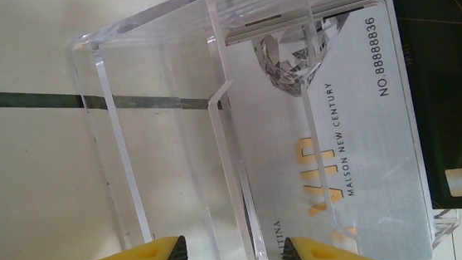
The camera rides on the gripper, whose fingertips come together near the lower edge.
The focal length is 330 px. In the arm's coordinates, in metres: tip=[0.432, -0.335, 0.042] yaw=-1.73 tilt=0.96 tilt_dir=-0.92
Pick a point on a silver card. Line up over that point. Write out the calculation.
Silver card: at (356, 139)
Spot straight below the gripper: (172, 240)
Error right in the picture ≈ 0.034 m
Error up in the picture ≈ 0.034 m
Picture right, in the arm's axes = (cos(yaw), sin(yaw)) = (cos(-1.73), sin(-1.73)) = (-0.159, -0.987)
Picture up, in the arm's axes = (-sin(yaw), cos(yaw)) = (0.987, -0.159)
Move = error right × picture right + error up × picture up = 0.034 × (-0.159, -0.987) + 0.034 × (0.987, -0.159) = (0.028, -0.039) m
New position = tip + move = (0.432, -0.335) + (0.028, -0.039) = (0.460, -0.374) m
Distance to move = √(0.028² + (-0.039)²) = 0.048 m
Lined up to begin with (within 0.02 m)? 0.048 ≥ 0.02, so no
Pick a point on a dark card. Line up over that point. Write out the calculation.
Dark card: at (451, 55)
Spot straight below the gripper: (172, 240)
Error right in the picture ≈ 0.052 m
Error up in the picture ≈ 0.060 m
Picture right, in the arm's axes = (cos(yaw), sin(yaw)) = (cos(-1.73), sin(-1.73)) = (-0.159, -0.987)
Picture up, in the arm's axes = (-sin(yaw), cos(yaw)) = (0.987, -0.159)
Move = error right × picture right + error up × picture up = 0.052 × (-0.159, -0.987) + 0.060 × (0.987, -0.159) = (0.051, -0.061) m
New position = tip + move = (0.432, -0.335) + (0.051, -0.061) = (0.483, -0.396) m
Distance to move = √(0.051² + (-0.061)²) = 0.080 m
Lined up to begin with (within 0.02 m)? 0.080 ≥ 0.02, so no
